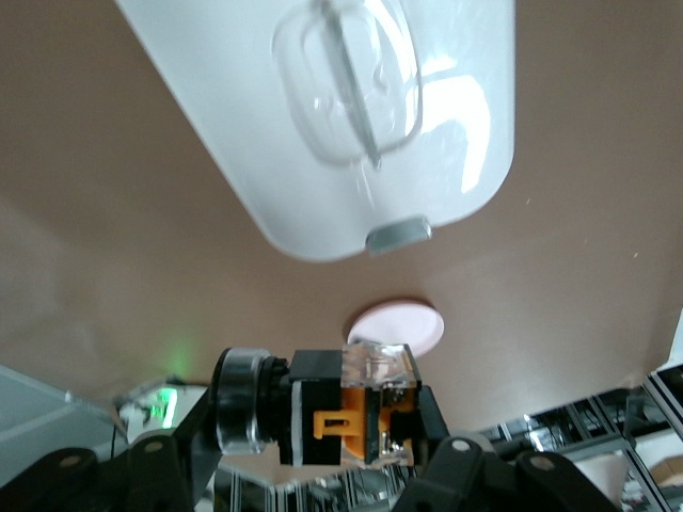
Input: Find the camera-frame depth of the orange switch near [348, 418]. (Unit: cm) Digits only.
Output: 12.3
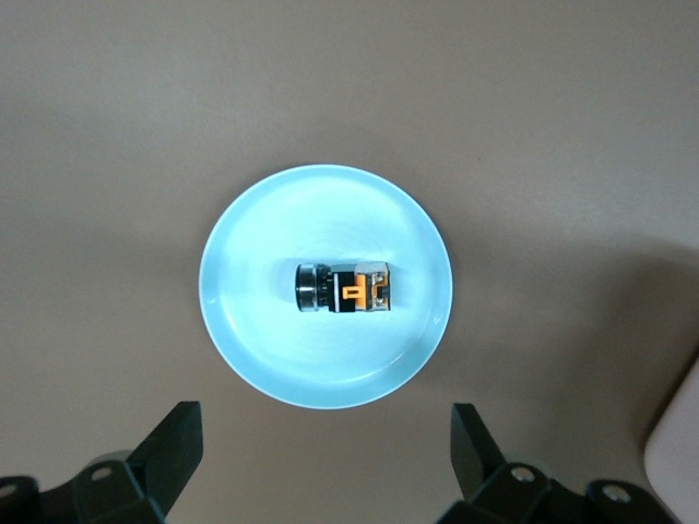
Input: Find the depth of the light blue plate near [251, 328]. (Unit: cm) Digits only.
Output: 33.2
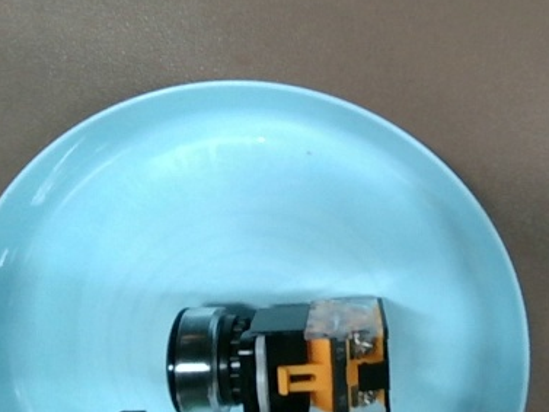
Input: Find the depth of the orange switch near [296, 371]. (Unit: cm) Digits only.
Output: 16.3
